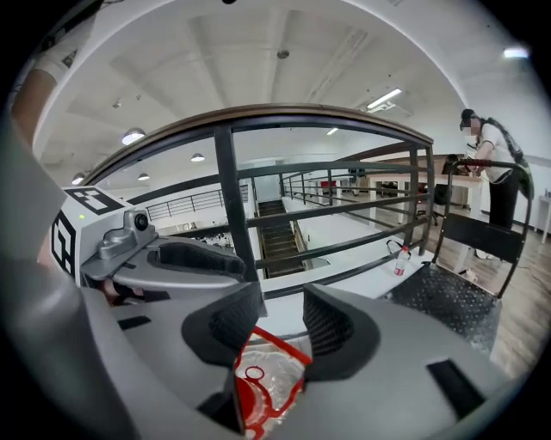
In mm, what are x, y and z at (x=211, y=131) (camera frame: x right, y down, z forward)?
(-227, -308, 369)

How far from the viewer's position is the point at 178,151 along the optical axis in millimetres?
5004

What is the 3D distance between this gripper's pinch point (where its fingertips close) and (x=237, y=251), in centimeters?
39.8

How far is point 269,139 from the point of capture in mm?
5601

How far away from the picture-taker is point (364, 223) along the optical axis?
5.430 feet

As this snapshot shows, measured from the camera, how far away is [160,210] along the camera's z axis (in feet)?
18.146

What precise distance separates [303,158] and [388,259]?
6.703m

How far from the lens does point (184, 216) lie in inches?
226.41

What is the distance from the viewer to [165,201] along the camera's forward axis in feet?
18.328

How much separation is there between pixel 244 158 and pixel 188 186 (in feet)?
20.485

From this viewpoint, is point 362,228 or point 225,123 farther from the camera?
point 362,228

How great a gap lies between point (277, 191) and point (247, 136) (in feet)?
10.072

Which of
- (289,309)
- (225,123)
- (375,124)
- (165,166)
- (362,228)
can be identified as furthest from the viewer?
(165,166)

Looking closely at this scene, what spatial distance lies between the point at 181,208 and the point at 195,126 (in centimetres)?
725.2

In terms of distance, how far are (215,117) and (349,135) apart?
748.8 cm

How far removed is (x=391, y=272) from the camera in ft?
2.172

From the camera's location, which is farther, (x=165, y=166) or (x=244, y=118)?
(x=165, y=166)

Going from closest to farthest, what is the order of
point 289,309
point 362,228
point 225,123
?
1. point 225,123
2. point 289,309
3. point 362,228

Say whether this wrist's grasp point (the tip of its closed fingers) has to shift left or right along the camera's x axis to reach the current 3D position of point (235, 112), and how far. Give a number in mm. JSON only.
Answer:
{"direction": "left", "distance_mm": 135}

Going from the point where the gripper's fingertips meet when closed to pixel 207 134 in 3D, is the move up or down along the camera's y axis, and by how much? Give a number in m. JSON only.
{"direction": "up", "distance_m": 0.355}

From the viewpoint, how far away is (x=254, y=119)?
0.377 metres

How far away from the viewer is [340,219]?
83.41 inches

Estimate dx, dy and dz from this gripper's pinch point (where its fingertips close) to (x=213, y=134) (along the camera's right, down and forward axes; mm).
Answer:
(-217, -357, 279)

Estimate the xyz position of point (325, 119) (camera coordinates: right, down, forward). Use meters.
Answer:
(0.180, -0.385, 0.405)

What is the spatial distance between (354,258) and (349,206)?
67.8cm

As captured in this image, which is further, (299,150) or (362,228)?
(299,150)

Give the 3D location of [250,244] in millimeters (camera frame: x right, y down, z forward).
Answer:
(-101, 91, 474)
